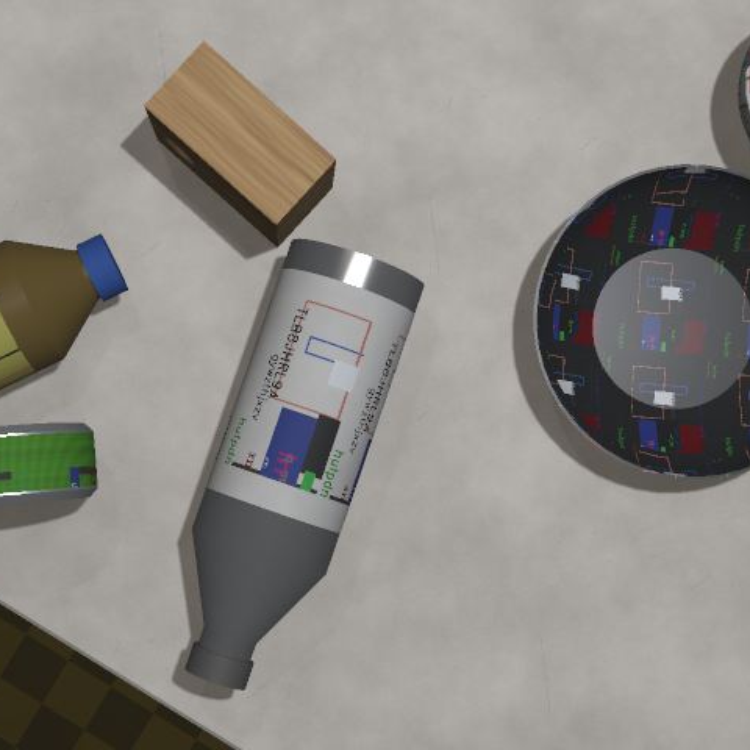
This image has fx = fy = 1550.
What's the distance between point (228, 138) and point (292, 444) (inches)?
5.6
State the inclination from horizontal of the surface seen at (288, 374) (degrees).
24
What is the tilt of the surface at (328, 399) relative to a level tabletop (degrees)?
13
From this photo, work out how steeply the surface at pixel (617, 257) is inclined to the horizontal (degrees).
30
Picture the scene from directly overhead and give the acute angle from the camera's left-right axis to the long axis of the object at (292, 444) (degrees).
71
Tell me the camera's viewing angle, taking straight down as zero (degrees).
5
